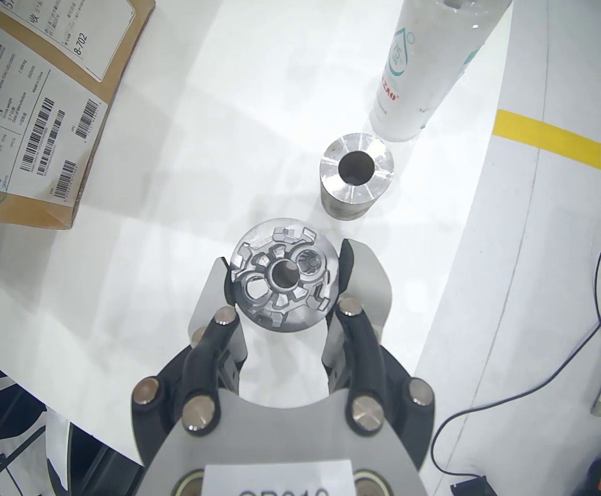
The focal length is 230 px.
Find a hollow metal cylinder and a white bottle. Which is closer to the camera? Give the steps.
Hollow metal cylinder: at (356, 183), depth ≈ 11.9 cm
White bottle: at (423, 70), depth ≈ 9.5 cm
Depths: 9.5 < 11.9
Answer: white bottle
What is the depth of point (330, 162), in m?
0.12
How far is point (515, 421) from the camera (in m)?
0.66
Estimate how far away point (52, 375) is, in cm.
21.4
